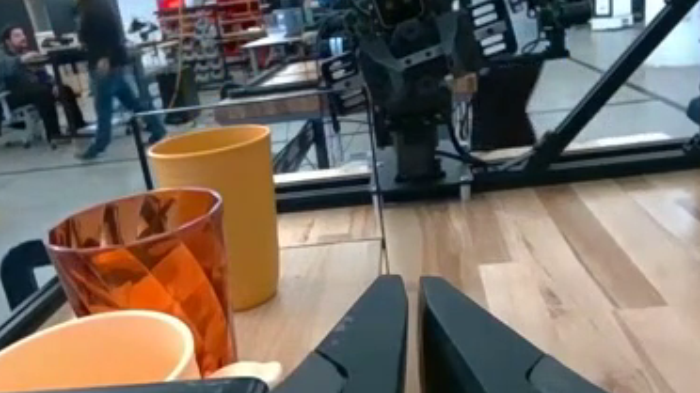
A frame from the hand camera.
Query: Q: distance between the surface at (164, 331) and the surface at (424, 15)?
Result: 421 millimeters
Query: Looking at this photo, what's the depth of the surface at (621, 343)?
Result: 424 millimeters
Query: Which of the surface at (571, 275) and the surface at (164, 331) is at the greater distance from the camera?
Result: the surface at (571, 275)
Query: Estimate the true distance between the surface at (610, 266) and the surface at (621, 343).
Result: 123 millimeters
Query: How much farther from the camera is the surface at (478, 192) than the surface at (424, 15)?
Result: 195 millimeters
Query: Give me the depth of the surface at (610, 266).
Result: 533 millimeters
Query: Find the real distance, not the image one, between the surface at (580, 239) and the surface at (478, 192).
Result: 193 millimeters
